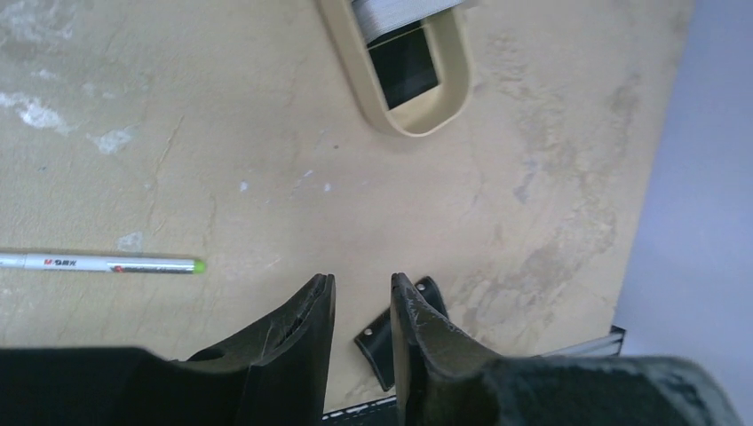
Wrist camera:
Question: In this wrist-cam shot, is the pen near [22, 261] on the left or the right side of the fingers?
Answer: Left

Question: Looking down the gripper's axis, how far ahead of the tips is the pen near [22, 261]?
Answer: 5.0 centimetres

